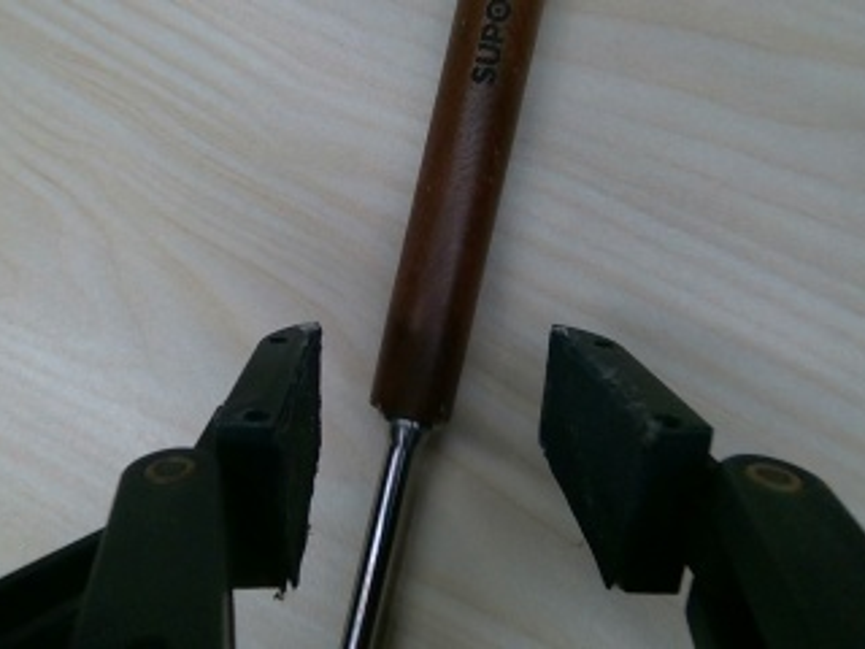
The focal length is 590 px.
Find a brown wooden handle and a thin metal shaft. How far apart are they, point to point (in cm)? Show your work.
Brown wooden handle: pixel (485, 28), depth ~ 12.2 cm
Thin metal shaft: pixel (409, 431), depth ~ 11.4 cm
Offset across the image ~ 8.4 cm
Depth offset = 12.2 - 11.4 = 0.8 cm
Total distance = sqrt(offset across the image**2 + depth offset**2) = sqrt(8.4**2 + 0.8**2) = 8.4 cm
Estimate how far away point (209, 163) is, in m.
0.140
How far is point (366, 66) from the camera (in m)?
0.136
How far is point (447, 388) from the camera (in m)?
0.123
